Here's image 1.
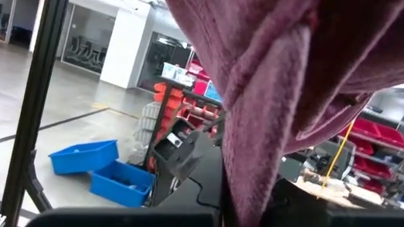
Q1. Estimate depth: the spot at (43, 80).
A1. 0.6 m

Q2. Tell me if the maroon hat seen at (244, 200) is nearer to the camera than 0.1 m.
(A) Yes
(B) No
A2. A

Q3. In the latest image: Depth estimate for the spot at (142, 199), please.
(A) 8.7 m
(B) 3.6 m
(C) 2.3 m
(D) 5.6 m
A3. C

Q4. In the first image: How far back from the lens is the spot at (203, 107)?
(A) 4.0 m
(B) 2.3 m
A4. B

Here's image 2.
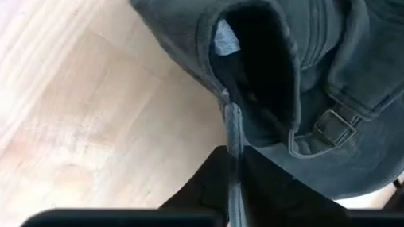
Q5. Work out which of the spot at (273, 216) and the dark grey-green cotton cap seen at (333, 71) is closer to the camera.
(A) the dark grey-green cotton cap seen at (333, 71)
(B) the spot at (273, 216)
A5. B

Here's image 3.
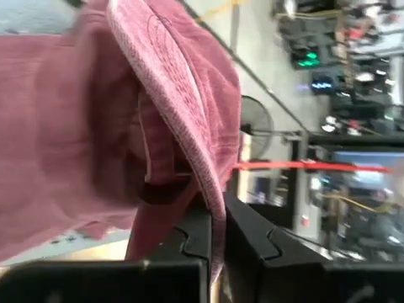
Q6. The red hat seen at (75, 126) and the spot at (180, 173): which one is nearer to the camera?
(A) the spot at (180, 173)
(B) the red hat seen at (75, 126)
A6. A

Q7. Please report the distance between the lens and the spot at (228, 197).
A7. 0.1 m

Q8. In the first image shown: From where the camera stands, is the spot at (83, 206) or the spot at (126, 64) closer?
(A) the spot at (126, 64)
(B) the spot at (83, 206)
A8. B

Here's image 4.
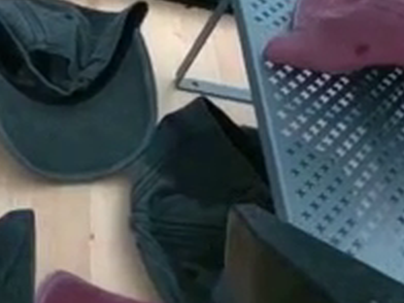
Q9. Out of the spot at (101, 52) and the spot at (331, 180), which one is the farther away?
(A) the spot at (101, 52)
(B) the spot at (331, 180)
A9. A

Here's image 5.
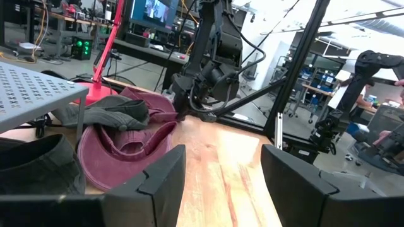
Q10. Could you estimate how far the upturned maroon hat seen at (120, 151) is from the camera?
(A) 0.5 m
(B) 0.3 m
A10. B

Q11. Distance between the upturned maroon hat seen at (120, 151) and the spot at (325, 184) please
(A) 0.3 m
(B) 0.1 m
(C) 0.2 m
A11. A

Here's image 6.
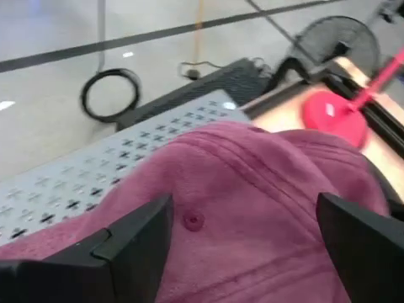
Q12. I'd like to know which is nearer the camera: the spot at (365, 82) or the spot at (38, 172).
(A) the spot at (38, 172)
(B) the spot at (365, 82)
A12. A

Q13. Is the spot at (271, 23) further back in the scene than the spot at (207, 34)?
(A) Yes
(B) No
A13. A

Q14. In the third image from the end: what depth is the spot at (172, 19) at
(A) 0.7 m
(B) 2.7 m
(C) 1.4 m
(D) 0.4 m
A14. A

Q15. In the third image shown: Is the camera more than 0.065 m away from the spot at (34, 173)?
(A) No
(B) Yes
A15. B

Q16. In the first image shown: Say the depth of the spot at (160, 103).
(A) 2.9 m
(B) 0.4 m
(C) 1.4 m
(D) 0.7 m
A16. A

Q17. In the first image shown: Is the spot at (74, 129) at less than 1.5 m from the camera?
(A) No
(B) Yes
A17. A

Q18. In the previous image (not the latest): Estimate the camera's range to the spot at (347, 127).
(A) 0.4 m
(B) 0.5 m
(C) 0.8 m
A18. C

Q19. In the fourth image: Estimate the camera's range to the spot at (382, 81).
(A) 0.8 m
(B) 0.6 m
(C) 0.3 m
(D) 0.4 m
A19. B

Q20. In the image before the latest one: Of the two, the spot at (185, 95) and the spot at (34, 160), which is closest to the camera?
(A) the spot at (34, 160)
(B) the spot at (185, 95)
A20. A

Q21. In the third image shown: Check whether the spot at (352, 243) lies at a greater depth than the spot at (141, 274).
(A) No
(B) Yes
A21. B

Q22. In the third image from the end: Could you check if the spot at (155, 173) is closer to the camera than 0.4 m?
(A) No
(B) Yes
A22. A

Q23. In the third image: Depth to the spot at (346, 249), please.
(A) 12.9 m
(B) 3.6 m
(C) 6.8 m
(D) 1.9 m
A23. B

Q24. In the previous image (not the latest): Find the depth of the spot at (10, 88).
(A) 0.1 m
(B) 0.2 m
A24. B

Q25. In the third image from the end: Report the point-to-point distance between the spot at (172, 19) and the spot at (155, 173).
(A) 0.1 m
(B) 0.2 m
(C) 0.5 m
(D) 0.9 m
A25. B

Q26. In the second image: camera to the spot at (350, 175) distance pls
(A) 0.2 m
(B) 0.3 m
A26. A

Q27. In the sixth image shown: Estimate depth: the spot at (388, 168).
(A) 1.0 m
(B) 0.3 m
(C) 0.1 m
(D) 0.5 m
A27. D

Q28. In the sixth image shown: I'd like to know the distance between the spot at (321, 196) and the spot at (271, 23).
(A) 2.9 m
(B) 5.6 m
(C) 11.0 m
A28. A

